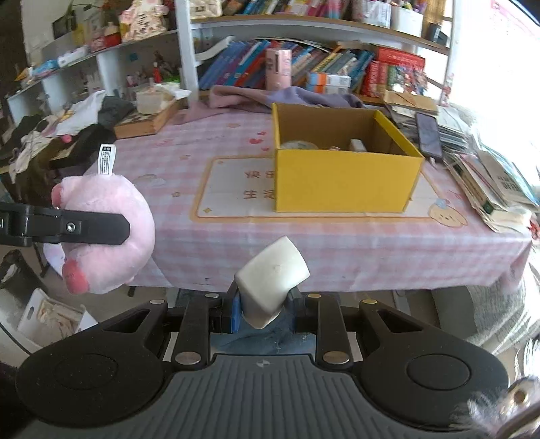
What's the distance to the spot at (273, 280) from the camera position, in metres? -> 0.118
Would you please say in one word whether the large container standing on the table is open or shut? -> Open
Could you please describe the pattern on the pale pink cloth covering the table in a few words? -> A checked pattern
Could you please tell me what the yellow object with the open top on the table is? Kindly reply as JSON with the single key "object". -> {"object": "box"}
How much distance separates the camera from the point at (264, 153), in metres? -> 0.553
